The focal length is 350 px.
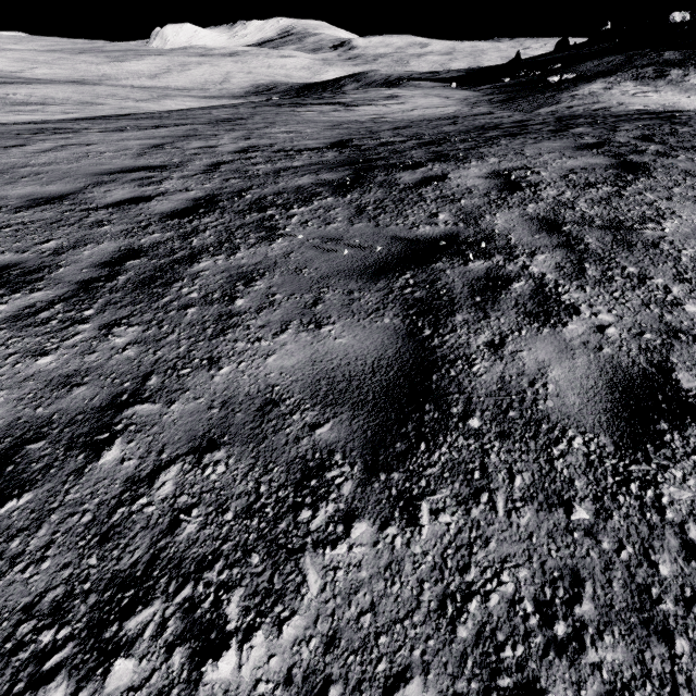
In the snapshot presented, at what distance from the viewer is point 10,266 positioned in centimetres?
321

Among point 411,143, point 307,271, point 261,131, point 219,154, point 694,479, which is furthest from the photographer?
point 261,131

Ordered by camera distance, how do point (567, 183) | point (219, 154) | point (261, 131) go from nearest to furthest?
point (567, 183) → point (219, 154) → point (261, 131)

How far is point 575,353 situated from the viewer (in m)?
1.98

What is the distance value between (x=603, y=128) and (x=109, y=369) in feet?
35.8

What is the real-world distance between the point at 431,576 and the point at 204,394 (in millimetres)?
1366

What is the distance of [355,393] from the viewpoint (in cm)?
183

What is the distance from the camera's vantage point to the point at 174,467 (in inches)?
60.6

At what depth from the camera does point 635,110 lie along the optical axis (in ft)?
41.8

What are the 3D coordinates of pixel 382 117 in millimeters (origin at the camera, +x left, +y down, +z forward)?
(-1418, -9522, 14406)

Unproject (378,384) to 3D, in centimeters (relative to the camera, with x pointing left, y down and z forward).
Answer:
(-17, 20, 187)

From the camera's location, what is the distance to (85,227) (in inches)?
157

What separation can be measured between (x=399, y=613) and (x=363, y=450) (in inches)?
23.8

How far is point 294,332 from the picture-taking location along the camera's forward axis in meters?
2.26

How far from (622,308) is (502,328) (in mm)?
858

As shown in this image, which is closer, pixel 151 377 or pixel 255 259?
pixel 151 377

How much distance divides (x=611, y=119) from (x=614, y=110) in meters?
4.82

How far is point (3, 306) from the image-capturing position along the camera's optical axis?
2.68m

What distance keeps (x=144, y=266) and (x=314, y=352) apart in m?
2.14

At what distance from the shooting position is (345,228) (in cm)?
362

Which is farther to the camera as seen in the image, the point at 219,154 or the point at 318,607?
the point at 219,154

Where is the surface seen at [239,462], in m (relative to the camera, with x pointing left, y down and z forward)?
(0.48, 0.51, 1.54)

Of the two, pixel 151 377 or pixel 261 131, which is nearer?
pixel 151 377
